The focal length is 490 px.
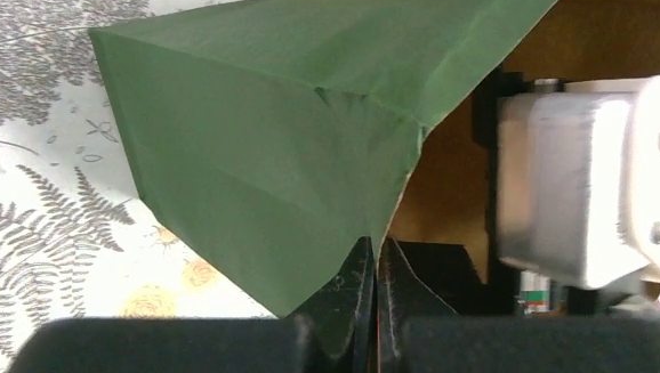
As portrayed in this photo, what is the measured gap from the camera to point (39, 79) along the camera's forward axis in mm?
304

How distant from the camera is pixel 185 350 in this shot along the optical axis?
34mm

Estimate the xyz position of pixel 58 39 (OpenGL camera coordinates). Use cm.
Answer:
(-15.9, 8.7, -30.7)

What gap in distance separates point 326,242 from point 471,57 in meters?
0.075

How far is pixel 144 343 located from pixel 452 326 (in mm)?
21

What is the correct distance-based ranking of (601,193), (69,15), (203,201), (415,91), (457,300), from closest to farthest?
1. (601,193)
2. (415,91)
3. (457,300)
4. (203,201)
5. (69,15)

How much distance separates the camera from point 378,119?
121 mm

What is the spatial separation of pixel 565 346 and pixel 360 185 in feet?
0.346

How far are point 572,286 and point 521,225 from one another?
1.8 cm

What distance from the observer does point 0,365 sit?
307 millimetres

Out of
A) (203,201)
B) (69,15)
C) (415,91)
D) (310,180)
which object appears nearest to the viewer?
(415,91)

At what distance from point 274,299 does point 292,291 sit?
0.064 feet

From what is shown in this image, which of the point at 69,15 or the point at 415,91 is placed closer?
the point at 415,91

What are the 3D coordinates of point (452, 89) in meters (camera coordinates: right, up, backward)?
(0.031, 0.024, -0.119)

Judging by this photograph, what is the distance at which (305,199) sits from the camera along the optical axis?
6.48 inches

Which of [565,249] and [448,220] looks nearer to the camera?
[565,249]

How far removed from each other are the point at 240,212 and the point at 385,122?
108 mm

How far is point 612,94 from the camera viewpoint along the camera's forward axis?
0.322 ft

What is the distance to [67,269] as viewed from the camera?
12.62 inches

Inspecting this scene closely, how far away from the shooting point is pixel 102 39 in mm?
296

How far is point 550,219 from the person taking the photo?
0.337 ft

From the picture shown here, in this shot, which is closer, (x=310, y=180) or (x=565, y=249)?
(x=565, y=249)

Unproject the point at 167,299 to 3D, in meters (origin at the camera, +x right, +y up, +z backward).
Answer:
(-0.111, -0.078, -0.355)
